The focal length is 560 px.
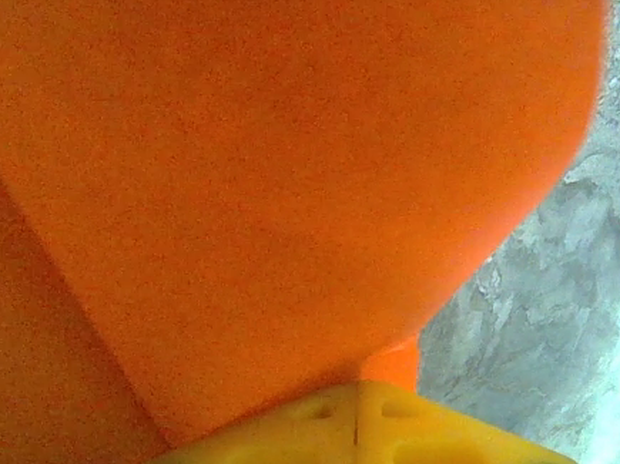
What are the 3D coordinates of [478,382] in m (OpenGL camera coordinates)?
(0.040, -0.035, -0.131)

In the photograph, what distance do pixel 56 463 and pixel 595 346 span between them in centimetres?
18.7

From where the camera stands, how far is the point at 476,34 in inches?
2.79

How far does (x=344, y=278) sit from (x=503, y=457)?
0.03m

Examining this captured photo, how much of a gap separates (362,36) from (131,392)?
0.153ft

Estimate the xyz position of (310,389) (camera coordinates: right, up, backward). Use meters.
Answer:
(0.000, -0.023, -0.083)

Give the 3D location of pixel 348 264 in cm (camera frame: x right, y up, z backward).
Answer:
(0.5, -0.4, -7.6)

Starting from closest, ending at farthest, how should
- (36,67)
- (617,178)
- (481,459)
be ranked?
(36,67) → (481,459) → (617,178)

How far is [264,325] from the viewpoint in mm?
71

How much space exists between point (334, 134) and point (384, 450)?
0.04 metres

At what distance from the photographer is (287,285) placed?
71mm

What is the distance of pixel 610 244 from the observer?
16.1 centimetres

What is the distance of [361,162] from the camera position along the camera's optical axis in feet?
0.23

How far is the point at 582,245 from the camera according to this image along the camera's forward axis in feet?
0.48

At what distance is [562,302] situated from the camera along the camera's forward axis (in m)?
0.15

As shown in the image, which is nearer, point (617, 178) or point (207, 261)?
point (207, 261)

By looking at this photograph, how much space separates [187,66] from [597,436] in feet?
0.92

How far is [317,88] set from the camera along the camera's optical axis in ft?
0.20

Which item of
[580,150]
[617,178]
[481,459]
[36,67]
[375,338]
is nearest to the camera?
[36,67]

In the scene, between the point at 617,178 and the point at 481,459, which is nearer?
the point at 481,459

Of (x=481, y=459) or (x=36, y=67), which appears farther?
(x=481, y=459)

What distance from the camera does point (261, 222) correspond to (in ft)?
0.21
